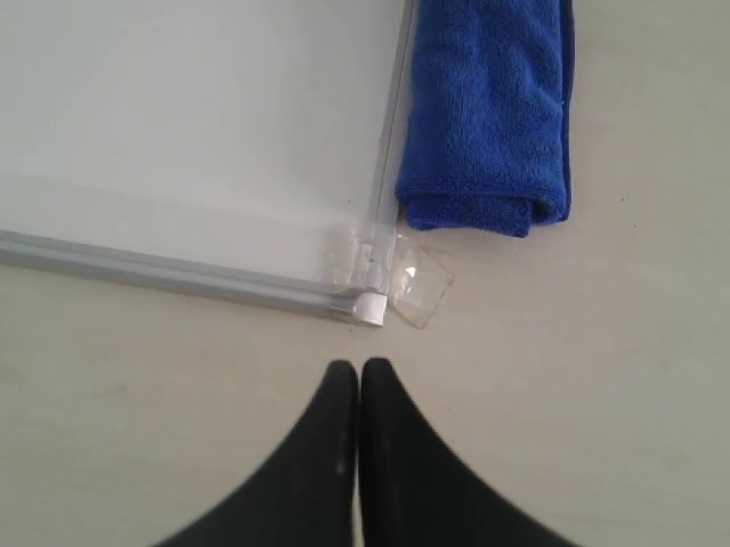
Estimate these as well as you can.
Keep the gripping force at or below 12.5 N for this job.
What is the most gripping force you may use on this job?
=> 12.5 N
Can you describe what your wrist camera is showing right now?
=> I'm looking down at a pale, light wood-toned surface with part of a white panel in a grey frame and some fabric lying next to it. A piece of clear tape or plastic is at the frame's corner. My dark gripper fingers come in from the bottom of the view.
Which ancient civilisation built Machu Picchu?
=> The Inca
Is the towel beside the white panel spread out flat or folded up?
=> It's folded up.
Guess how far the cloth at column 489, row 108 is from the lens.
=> Its depth is about 24.1 cm.
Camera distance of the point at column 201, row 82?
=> It's roughly 28.2 cm from the lens.
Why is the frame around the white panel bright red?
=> It isn't red; the frame is grey.
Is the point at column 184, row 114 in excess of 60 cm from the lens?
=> No
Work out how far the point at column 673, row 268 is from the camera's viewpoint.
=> Around 26.5 cm.
